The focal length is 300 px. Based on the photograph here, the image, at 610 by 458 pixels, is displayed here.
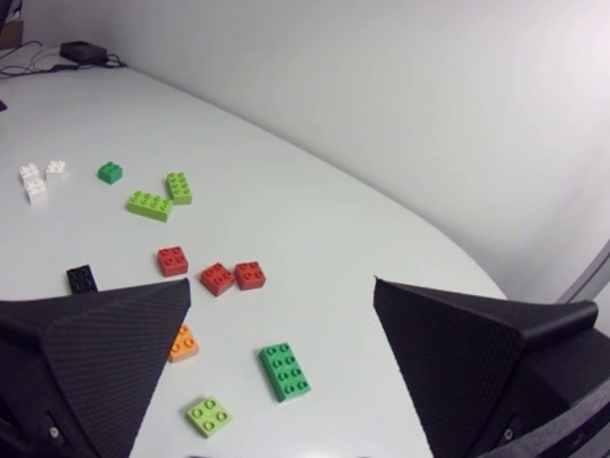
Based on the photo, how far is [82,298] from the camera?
6.0cm

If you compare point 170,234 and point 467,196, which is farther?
point 467,196

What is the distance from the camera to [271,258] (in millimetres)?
443

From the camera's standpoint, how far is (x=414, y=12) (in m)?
0.523

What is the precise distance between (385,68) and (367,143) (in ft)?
0.654

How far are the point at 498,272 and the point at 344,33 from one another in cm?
77.7

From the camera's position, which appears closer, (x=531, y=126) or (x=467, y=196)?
(x=531, y=126)

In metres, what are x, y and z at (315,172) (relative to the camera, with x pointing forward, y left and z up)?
(0.707, -0.026, 0.133)

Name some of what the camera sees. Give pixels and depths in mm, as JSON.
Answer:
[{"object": "long green brick", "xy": [282, 372], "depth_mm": 290}]

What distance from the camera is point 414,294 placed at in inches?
3.56

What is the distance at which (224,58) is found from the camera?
745mm

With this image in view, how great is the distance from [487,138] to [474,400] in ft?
2.386

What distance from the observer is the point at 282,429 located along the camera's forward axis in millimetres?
259

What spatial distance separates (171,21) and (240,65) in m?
0.319

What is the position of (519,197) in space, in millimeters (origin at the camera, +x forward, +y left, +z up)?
(639, -562, 70)

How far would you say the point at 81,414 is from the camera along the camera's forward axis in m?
0.043

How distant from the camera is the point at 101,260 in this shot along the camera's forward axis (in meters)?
0.315
